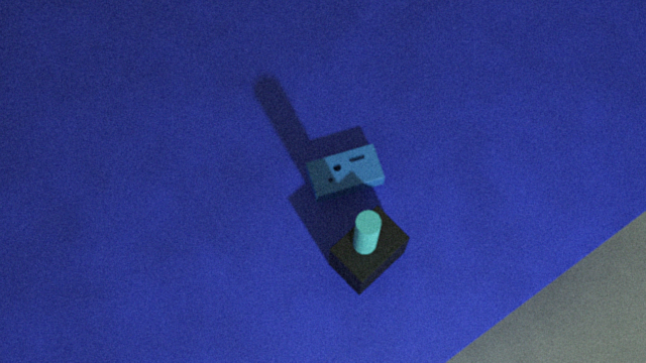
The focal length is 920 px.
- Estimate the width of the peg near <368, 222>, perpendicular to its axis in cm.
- 2.2 centimeters
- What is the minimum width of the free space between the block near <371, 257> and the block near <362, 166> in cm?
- 3.6 centimeters
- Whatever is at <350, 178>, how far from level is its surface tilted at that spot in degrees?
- 0°
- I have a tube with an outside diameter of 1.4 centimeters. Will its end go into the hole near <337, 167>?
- nope
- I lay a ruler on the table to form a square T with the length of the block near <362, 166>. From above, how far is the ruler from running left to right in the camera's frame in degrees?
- 72°
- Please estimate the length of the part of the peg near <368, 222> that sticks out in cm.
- 6.8 centimeters
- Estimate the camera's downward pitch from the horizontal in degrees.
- 71°
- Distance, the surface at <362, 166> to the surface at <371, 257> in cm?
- 10.9 centimeters
